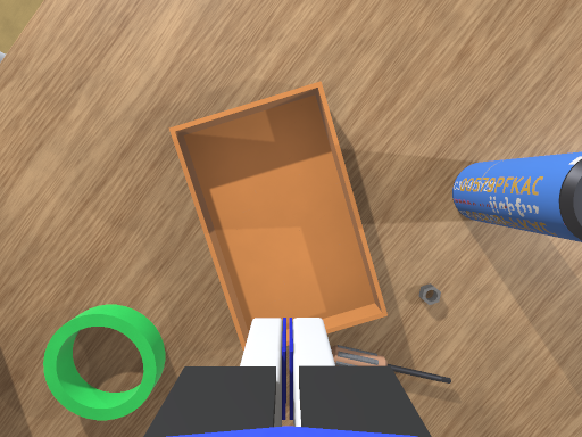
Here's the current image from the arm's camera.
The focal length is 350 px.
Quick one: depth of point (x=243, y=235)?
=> 12.6 in.
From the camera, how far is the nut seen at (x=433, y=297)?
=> 13.0 in.
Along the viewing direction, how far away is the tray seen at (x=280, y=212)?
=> 12.6 in.
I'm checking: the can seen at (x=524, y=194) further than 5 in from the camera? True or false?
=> True.
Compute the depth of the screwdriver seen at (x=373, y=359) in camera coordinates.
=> 12.7 in.
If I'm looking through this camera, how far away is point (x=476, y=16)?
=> 12.1 in.
